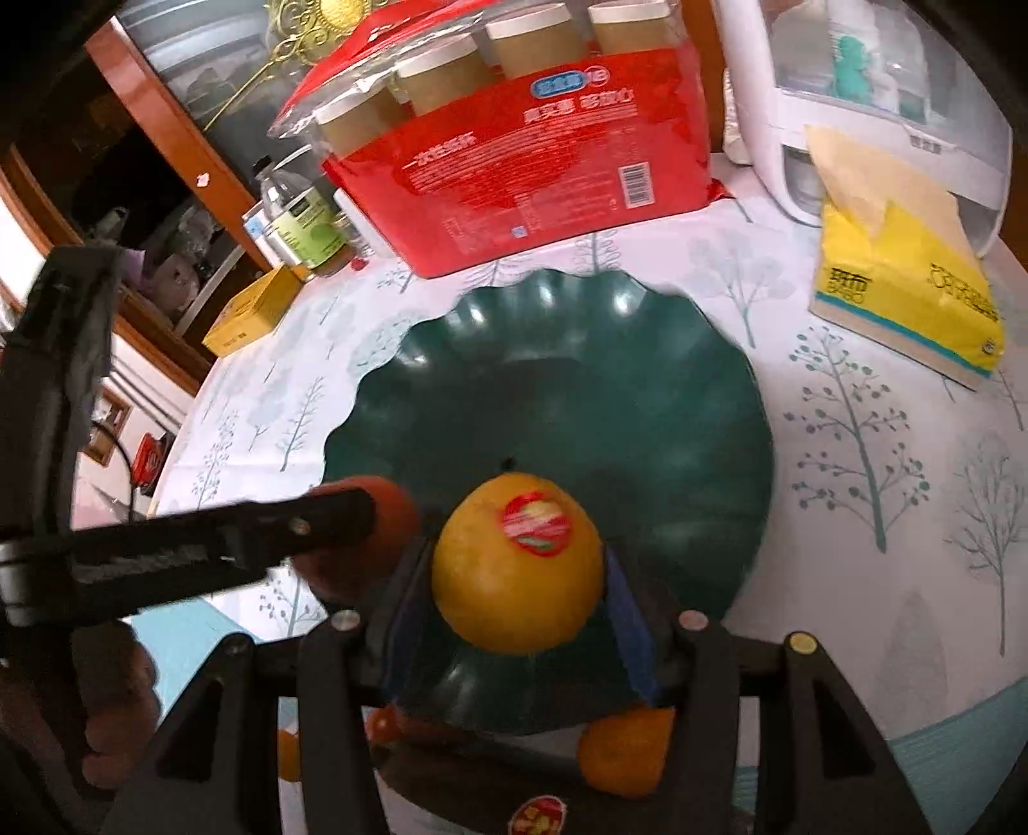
the red sticker seen at (537, 526) distance from viewpoint	9.8cm
true width of the red sticker seen at (537, 526)	1.8cm
measured depth of the orange seen at (519, 555)	9.2cm
